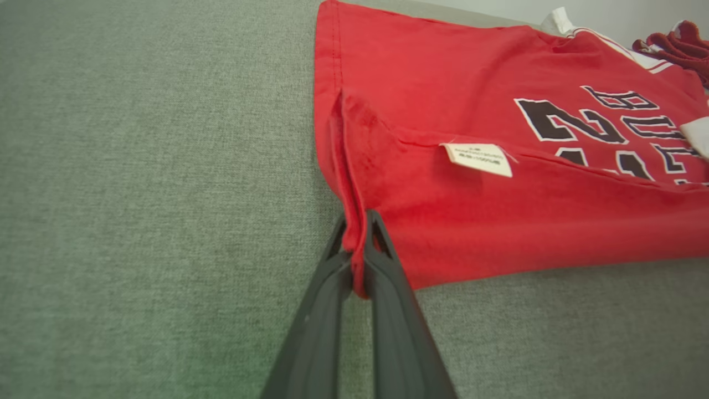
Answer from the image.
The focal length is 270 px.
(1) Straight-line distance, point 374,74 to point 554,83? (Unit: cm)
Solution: 14.7 centimetres.
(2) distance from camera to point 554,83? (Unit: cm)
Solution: 20.3 centimetres.
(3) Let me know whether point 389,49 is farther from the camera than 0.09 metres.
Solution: Yes.
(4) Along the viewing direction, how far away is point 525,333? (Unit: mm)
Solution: 109 millimetres.
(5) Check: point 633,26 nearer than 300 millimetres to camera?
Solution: No.
